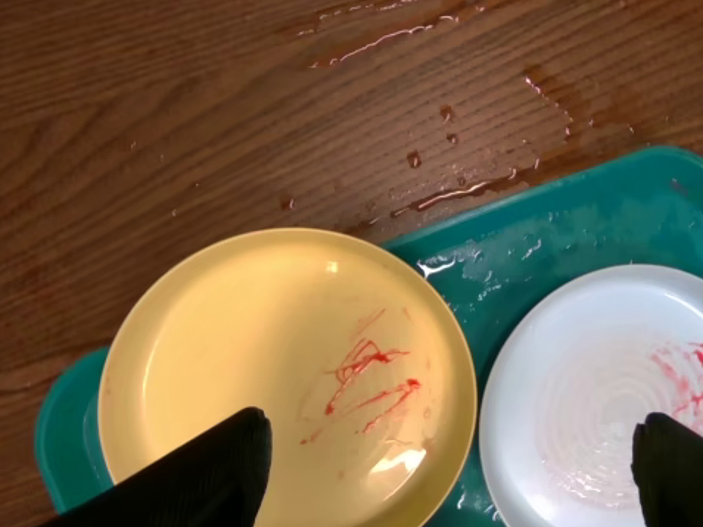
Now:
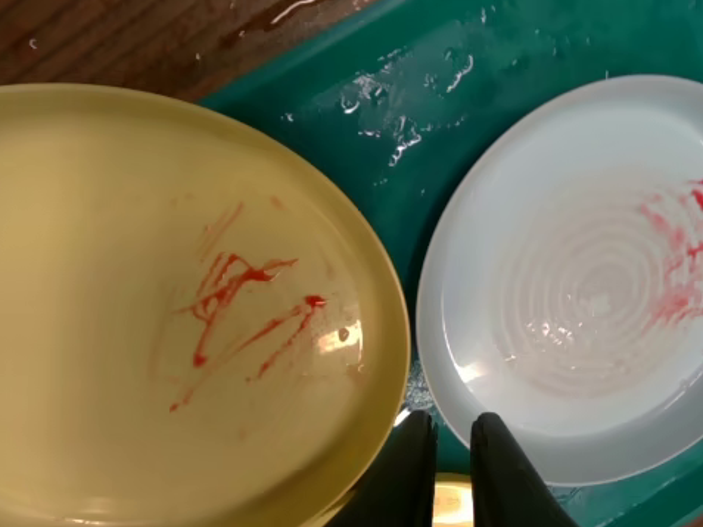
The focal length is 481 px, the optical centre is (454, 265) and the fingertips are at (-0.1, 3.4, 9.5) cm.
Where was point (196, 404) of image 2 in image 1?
[318, 443]
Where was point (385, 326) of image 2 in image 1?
[457, 412]
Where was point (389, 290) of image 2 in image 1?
[466, 385]
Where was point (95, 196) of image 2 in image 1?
[303, 291]
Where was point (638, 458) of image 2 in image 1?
out of view
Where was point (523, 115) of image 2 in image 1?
[571, 280]
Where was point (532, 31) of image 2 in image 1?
[581, 230]
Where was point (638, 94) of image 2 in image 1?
[653, 277]
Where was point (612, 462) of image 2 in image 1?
out of view
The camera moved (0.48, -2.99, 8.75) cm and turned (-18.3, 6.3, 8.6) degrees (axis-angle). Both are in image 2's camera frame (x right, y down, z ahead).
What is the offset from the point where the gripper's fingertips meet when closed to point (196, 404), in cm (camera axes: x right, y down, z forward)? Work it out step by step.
Match in image 1: (318, 443)
Lens distortion: small
Corrected for the turn = (318, 443) rotated by (18.3, -6.3, -8.6) degrees = (287, 307)
Disparity in y = 307 - 404 = -97 px
Pixels from centre = 307 - 265 = 42 px
Depth = (focal length × move down - pixels from centre × move ahead) / disparity = (481 × (-2.99) - 42 × 8.75) / (-97) = (-1438.19 - 367.5) / (-97) = -1805.69 / (-97) = 18.6 cm
Right of the camera = (x - centre x) × depth / focal length = (196 - 454) × 18.6 / 481 = -10.0 cm
Down from the camera = (y - centre y) × depth / focal length = (404 - 265) × 18.6 / 481 = 5.4 cm
Offset = (right, down, depth) - fingertips = (-10.0, 5.4, 18.6) - (-0.1, 3.4, 9.5) = (-9.9, 2.0, 9.1) cm
Between the fingers? no
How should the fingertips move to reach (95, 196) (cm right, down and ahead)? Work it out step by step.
Match in image 1: (303, 291)
Lens distortion: small
Corrected for the turn = (303, 291) rotated by (18.3, -6.3, -8.6) degrees = (231, 161)
Disparity in x = 231 - 95 = 136 px
Pixels from centre = 231 - 454 = -223 px
Depth = (focal length × move right - pixels from centre × move ahead) / disparity = (481 × 0.48 - (-223) × 8.75) / 136 = (230.88 - (-1951.25)) / 136 = 2182.13 / 136 = 16.0 cm
Right of the camera ≈ -12.1 cm
Down from the camera ≈ -2.3 cm
Offset = (right, down, depth) - fingertips = (-12.1, -2.3, 16.0) - (-0.1, 3.4, 9.5) = (-12.0, -5.7, 6.5) cm
Between the fingers? no
